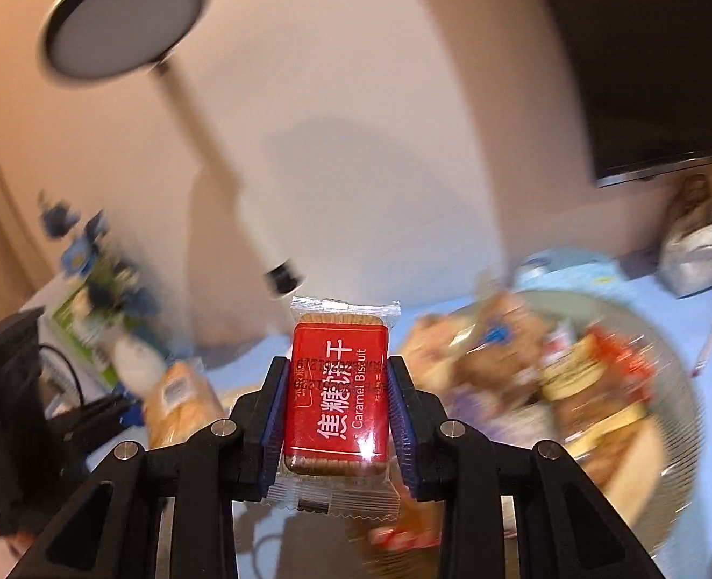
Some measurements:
Question: Is point [488, 79] set back farther from the camera than the caramel biscuit near [336, 400]?
A. Yes B. No
Answer: A

Question: distance from camera to point [286, 2]?
A. 24.5 centimetres B. 11.3 centimetres
Answer: A

Question: How far from the camera would you say point [361, 11] is?
A. 42.9 centimetres B. 24.5 centimetres
Answer: B

